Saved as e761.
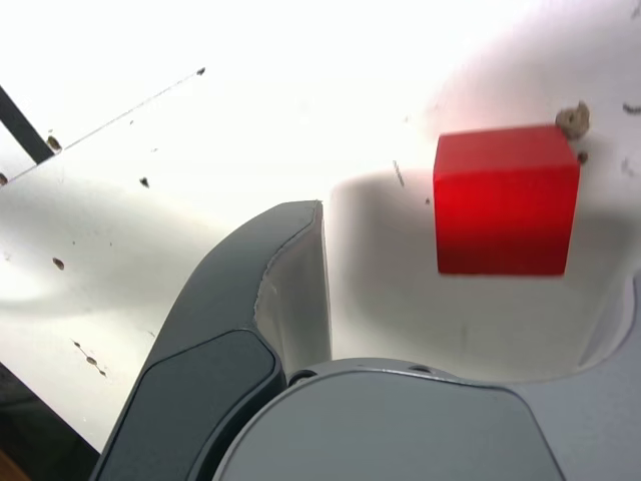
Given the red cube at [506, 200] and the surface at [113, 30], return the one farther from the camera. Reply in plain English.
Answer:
In terms of distance to the camera, between the red cube at [506, 200] and the surface at [113, 30] the larger belongs to the surface at [113, 30].
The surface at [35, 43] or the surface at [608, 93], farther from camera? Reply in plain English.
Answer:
Of the surface at [35, 43] and the surface at [608, 93], the one with the larger depth is the surface at [35, 43].
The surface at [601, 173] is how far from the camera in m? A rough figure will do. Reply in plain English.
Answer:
The photo places the surface at [601, 173] at a depth of 0.14 meters.
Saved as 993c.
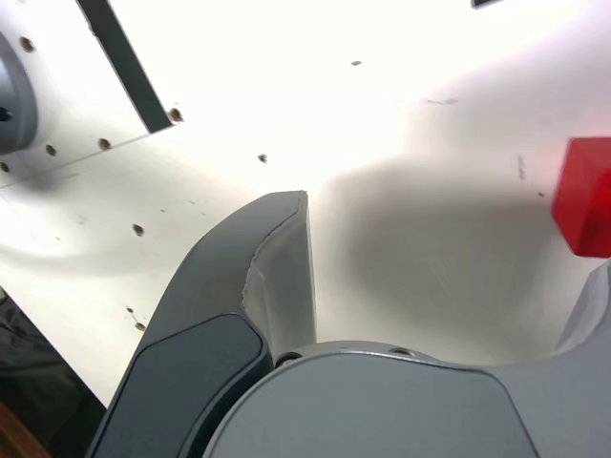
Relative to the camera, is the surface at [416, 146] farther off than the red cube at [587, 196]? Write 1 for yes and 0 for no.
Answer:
1
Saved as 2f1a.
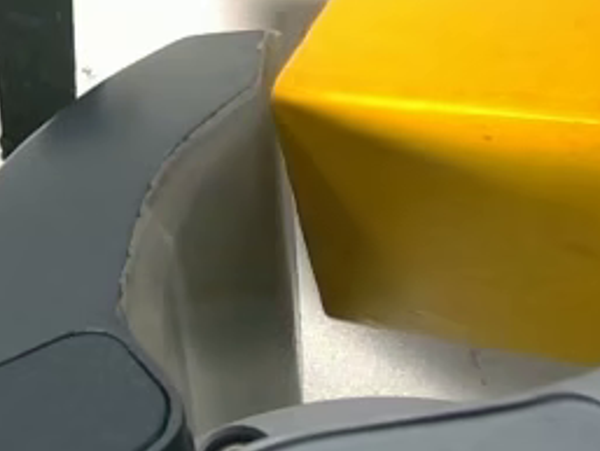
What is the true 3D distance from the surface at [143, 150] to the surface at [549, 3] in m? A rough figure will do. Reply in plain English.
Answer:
The surface at [143, 150] and the surface at [549, 3] are 0.05 meters apart.
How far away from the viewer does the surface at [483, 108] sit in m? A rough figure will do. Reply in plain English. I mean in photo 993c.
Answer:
The range from the camera to the surface at [483, 108] is 0.17 meters.
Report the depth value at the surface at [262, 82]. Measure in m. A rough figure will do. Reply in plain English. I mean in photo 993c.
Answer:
Measured from the camera, the surface at [262, 82] is 0.20 meters away.
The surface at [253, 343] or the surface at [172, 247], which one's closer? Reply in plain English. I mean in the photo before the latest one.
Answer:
Of the surface at [172, 247] and the surface at [253, 343], the lower depth value goes to the surface at [253, 343].
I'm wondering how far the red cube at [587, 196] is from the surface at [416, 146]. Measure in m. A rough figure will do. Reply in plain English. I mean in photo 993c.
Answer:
The estimated distance from the red cube at [587, 196] to the surface at [416, 146] is 0.08 meters.
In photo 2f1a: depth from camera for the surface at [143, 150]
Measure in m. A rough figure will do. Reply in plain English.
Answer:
Looking through the camera, the surface at [143, 150] is about 0.09 meters away.
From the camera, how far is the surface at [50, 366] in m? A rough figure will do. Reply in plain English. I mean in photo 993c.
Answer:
The surface at [50, 366] appears at a camera distance of 0.57 meters.
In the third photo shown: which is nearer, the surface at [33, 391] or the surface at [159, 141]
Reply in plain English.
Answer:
From the camera's viewpoint, the closer of the surface at [33, 391] and the surface at [159, 141] is the surface at [33, 391].
